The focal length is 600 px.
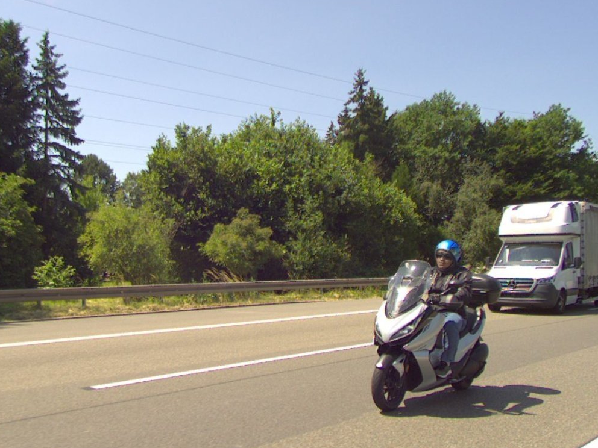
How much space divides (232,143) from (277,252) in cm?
640

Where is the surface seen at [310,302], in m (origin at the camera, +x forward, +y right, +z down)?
(21.29, 0.35, 2.67)

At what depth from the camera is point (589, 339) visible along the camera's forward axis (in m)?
12.3

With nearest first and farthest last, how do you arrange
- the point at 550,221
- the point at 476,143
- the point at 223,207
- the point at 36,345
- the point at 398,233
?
the point at 36,345 < the point at 550,221 < the point at 223,207 < the point at 398,233 < the point at 476,143

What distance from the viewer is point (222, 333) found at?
12150 mm

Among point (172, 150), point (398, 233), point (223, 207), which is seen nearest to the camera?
point (223, 207)

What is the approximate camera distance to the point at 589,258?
65.0ft

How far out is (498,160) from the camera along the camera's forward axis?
2334 inches

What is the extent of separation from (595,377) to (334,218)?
2505cm

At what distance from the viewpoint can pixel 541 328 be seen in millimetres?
14218

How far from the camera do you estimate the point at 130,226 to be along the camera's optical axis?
1965cm

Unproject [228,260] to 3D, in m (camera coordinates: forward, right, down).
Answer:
(24.49, -2.90, 1.45)

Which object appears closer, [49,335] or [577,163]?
[49,335]

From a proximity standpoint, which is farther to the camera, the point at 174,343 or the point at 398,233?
the point at 398,233

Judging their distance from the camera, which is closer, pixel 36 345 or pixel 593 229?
pixel 36 345

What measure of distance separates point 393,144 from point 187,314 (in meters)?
55.2

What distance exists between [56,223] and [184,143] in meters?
8.38

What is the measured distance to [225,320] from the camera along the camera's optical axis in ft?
48.3

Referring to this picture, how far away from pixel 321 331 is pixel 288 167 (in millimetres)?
19288

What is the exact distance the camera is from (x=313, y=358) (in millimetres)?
9247

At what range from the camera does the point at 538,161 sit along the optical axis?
6199cm

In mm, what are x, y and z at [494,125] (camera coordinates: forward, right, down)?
(60444, 17594, -8693)

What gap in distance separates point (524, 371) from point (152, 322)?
8.52 meters
